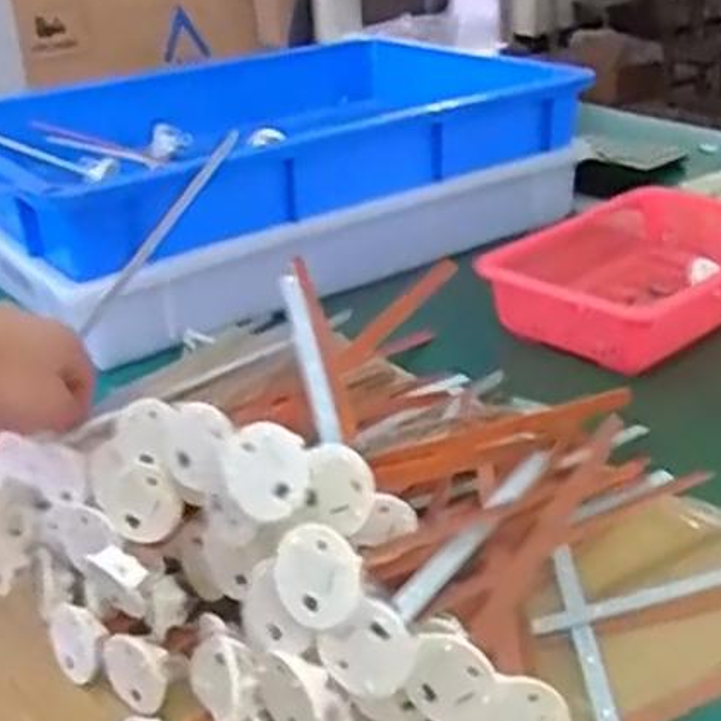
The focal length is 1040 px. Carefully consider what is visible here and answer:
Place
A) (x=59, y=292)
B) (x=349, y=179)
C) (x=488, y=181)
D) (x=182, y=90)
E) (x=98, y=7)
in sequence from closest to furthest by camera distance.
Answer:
(x=59, y=292) < (x=349, y=179) < (x=488, y=181) < (x=182, y=90) < (x=98, y=7)

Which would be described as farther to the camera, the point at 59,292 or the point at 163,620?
the point at 59,292

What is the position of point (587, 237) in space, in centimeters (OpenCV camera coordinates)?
(20.1, -10.9, 90.8)

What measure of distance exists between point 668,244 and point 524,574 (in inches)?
22.77

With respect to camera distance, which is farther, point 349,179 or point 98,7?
point 98,7

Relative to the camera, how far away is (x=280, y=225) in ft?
2.83

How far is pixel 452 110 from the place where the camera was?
929mm

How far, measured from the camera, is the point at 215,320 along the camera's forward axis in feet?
2.76

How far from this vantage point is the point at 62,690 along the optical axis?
0.51 m

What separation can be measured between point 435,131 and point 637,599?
20.80 inches

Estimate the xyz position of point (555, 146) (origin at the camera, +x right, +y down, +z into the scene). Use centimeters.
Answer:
(19.6, -21.5, 103.3)

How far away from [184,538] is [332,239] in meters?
0.42

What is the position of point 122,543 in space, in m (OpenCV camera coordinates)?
(-0.113, 0.087, 0.500)

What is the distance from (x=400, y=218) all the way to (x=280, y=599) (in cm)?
57.9

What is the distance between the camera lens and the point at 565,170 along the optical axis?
3.443 ft

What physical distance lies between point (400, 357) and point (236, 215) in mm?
175

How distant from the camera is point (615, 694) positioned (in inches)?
18.15

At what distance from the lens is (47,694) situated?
50.6 cm

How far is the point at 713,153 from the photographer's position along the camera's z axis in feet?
4.11

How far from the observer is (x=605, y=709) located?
1.481ft

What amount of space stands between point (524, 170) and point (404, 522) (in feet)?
2.09

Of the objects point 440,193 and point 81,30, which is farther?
point 81,30

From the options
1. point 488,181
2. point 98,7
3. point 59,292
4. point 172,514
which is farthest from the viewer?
point 98,7
